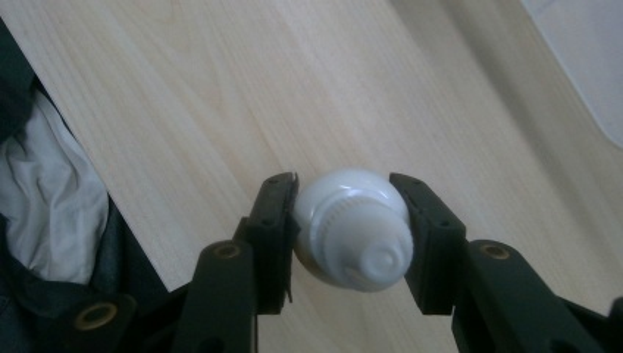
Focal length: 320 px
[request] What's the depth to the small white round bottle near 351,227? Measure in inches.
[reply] 2.9 inches
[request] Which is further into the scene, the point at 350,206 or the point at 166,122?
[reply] The point at 166,122
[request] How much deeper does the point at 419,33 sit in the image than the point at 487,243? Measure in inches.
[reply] 3.2 inches
